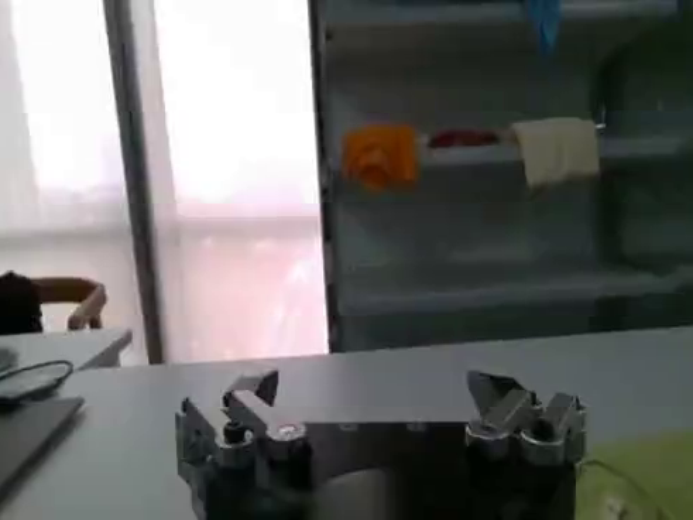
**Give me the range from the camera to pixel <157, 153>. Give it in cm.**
169.6 cm

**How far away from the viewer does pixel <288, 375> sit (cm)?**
56.8 cm

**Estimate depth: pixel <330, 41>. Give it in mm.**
1266 mm

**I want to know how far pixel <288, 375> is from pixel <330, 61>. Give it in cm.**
113.9 cm

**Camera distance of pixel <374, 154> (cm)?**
111.9 cm

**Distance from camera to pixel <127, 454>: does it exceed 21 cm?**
Yes

